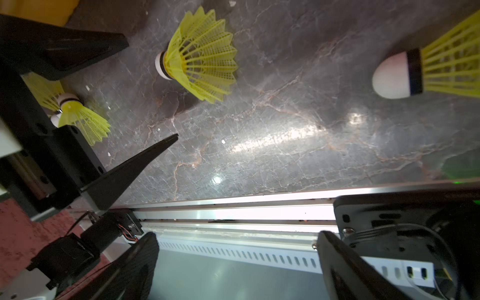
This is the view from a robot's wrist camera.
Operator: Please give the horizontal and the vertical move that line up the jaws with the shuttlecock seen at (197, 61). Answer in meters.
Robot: Left by 0.041 m, up by 0.083 m
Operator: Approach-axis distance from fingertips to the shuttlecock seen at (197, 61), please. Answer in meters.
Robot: Approximately 0.124 m
